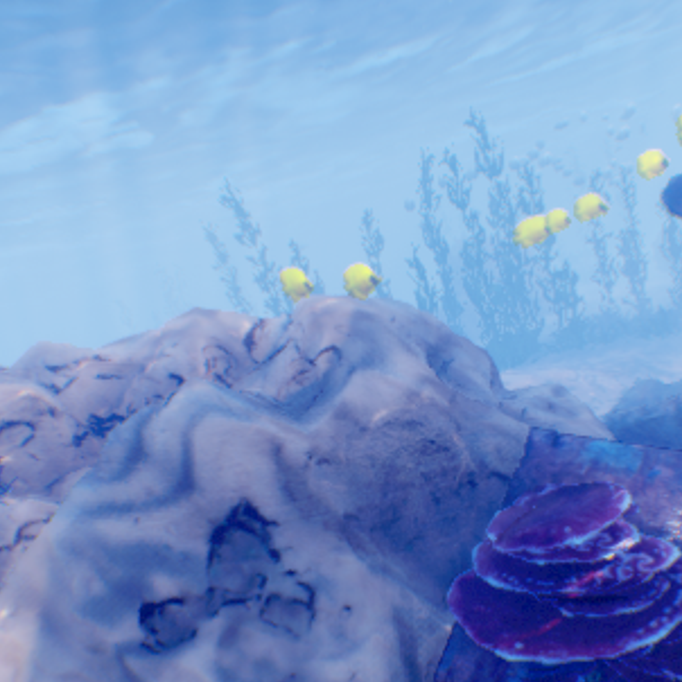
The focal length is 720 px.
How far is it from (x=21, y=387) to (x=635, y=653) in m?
6.76

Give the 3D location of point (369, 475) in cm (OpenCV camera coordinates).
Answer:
(29, 130, 668)

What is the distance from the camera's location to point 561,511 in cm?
482

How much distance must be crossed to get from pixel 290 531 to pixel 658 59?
5171 cm

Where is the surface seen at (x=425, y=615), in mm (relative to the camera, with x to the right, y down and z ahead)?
(723, 2329, 5777)

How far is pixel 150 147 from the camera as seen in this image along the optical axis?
3846cm

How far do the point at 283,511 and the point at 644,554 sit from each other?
292 cm

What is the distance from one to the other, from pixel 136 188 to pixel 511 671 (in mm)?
46470

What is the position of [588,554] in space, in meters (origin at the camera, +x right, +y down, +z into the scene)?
(1.68, 1.46, 4.58)

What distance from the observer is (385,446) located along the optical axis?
678 centimetres

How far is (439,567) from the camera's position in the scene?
22.0 feet

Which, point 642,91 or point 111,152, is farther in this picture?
point 642,91

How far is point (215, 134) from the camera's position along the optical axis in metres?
39.0

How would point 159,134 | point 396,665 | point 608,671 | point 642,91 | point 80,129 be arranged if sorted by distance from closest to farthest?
point 608,671 < point 396,665 < point 80,129 < point 159,134 < point 642,91

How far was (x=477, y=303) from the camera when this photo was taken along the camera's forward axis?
24.3 m

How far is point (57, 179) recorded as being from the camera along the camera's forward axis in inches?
1587

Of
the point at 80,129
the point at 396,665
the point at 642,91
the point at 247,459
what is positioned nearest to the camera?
the point at 396,665

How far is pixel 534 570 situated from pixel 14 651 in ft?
11.6

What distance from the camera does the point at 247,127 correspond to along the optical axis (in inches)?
1543

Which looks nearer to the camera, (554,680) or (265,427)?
(554,680)

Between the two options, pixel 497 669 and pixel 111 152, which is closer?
pixel 497 669

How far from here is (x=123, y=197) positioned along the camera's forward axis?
49844 mm

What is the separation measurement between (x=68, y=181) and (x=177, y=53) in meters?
17.5
